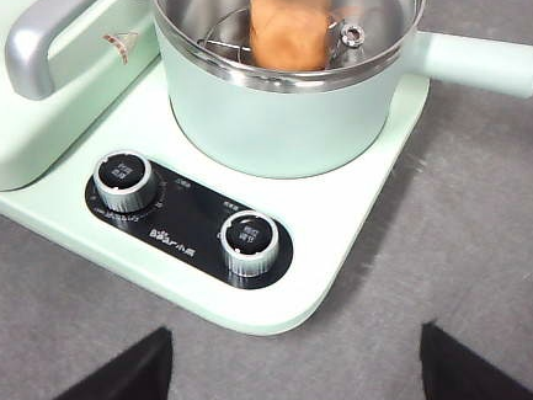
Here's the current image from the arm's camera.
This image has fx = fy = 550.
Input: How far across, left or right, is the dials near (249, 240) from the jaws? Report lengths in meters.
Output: 0.027 m to the left.
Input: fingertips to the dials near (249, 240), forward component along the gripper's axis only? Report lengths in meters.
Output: 0.181 m.
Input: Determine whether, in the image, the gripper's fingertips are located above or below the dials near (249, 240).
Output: Below.
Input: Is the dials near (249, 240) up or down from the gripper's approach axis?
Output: Down.
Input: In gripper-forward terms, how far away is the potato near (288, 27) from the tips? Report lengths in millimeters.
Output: 235 mm.
